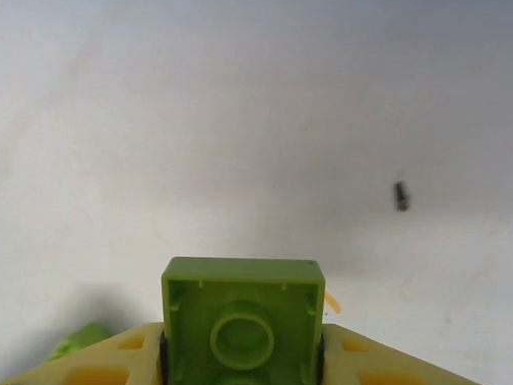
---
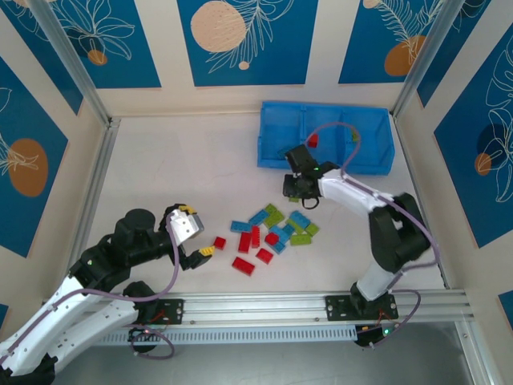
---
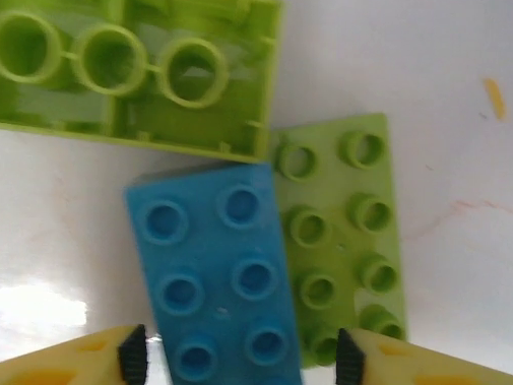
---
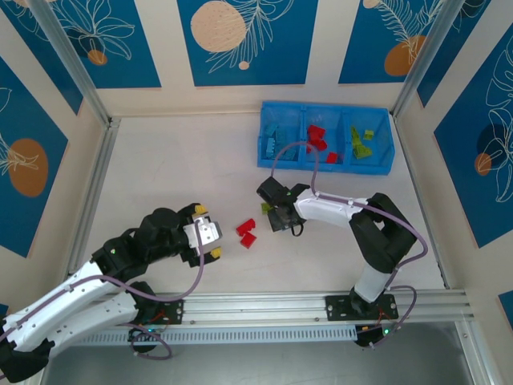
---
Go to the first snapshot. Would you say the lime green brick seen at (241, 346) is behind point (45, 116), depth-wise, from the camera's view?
No.
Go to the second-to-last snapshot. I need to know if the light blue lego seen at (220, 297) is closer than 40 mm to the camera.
No.
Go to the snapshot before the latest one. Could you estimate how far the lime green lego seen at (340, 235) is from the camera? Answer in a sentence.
In camera coordinates, the lime green lego seen at (340, 235) has a depth of 100 mm.
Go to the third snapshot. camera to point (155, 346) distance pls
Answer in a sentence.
The scene depth at point (155, 346) is 108 mm.
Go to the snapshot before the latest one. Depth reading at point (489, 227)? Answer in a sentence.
The distance between the camera and point (489, 227) comes out to 116 mm.
